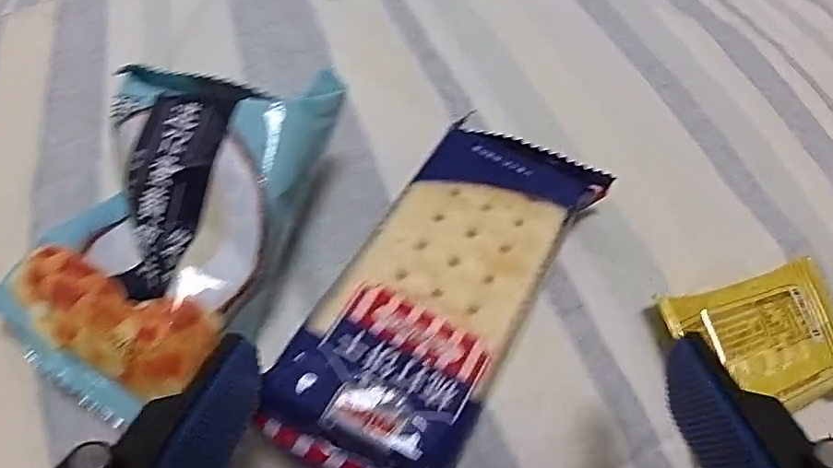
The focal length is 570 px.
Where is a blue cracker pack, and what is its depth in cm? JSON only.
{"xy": [437, 322], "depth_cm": 13.1}
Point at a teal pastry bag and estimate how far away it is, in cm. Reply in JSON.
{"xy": [170, 249], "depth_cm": 12.3}
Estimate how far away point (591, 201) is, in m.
0.174
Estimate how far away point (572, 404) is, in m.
0.146
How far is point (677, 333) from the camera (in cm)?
15.4
